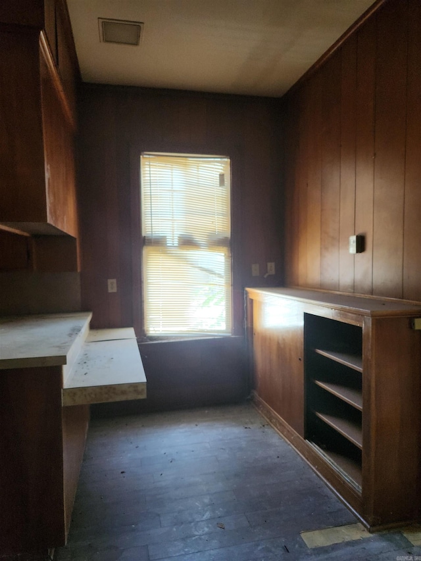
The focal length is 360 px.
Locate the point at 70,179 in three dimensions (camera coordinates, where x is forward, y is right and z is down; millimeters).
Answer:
(2391, -936, -675)

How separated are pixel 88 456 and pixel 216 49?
2.79 metres

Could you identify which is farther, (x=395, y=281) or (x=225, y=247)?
(x=225, y=247)

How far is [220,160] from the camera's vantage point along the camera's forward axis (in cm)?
309

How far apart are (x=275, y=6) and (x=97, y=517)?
2853 millimetres

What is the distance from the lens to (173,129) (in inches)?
116

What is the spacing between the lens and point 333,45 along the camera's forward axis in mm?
2369

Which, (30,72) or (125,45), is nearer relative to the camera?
(30,72)

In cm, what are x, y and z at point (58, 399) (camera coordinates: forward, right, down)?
(147, -63, 49)

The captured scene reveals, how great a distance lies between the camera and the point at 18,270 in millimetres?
2381

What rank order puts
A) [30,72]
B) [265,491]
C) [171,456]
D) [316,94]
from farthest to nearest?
[316,94], [171,456], [265,491], [30,72]

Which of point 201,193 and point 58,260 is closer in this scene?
point 58,260

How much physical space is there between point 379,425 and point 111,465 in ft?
5.06

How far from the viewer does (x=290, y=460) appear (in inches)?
87.1

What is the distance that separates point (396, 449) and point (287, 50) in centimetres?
249

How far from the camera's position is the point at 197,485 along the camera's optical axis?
1968mm

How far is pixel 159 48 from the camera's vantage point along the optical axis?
239 centimetres

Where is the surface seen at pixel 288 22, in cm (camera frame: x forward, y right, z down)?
(215, 47, -155)

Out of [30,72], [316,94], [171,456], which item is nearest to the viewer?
[30,72]

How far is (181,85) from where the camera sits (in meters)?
2.89

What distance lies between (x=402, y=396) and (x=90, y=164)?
262 cm

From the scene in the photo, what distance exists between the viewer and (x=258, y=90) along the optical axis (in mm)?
3004

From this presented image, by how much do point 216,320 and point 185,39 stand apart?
2080 mm
